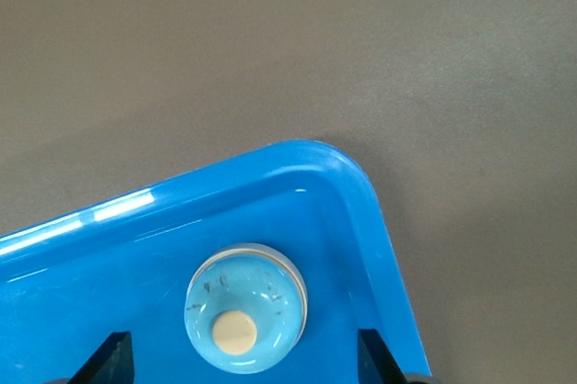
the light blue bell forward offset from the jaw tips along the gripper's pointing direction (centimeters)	0.9
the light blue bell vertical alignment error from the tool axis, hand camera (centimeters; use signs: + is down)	-0.9
